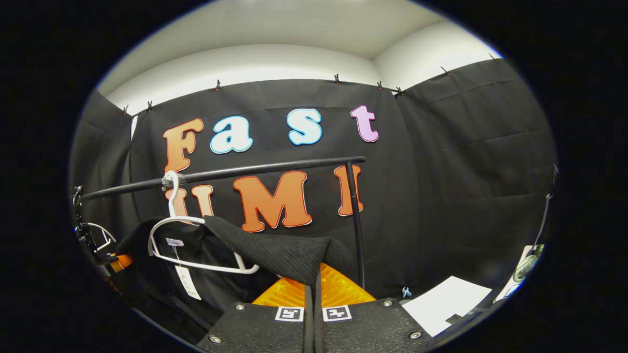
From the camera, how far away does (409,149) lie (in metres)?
1.114

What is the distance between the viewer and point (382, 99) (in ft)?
3.751

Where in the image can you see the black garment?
(281, 255)

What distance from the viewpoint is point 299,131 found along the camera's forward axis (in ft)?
3.021

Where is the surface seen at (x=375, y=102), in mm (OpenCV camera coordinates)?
(480, -664, 1113)

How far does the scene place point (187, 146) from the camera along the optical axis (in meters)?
0.729

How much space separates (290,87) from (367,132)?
2.025ft

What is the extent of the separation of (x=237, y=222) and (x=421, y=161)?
1.342m

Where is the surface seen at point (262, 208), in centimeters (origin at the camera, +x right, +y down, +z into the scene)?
(-26.6, 18.9, 81.7)

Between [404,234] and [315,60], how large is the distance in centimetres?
201.2

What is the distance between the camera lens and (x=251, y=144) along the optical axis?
846 millimetres

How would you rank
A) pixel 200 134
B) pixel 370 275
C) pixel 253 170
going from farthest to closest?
pixel 370 275
pixel 200 134
pixel 253 170

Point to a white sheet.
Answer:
[447, 304]

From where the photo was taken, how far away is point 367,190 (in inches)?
38.65

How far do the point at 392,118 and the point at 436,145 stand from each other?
1.388 feet

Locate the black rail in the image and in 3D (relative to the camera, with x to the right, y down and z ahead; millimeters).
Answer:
(266,170), at (-98, -16, 331)

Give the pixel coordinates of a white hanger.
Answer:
[195, 266]

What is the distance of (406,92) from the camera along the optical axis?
1.165 m

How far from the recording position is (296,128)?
0.917 meters

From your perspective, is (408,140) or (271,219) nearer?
(271,219)

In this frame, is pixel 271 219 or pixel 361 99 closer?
pixel 271 219
